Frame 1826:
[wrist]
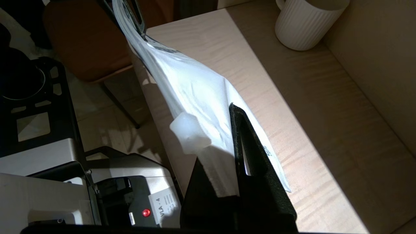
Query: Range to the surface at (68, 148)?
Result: 42.4 cm.
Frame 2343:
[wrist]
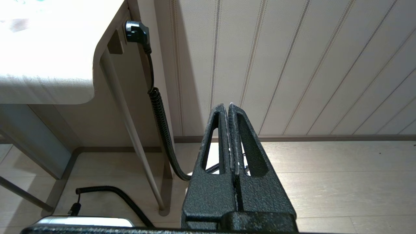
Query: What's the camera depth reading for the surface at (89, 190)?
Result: Its depth is about 105.1 cm.
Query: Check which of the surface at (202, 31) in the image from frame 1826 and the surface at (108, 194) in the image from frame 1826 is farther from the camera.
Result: The surface at (108, 194) in the image from frame 1826, by depth.
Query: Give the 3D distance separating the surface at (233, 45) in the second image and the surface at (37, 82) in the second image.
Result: Best guess: 56.1 cm.
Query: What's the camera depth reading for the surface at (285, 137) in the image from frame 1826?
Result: The camera is 33.2 cm from the surface at (285, 137) in the image from frame 1826.
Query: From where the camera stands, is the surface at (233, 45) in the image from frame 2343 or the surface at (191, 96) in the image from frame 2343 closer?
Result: The surface at (233, 45) in the image from frame 2343 is in front.
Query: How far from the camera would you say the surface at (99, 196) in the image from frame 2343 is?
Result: Approximately 105.2 cm.
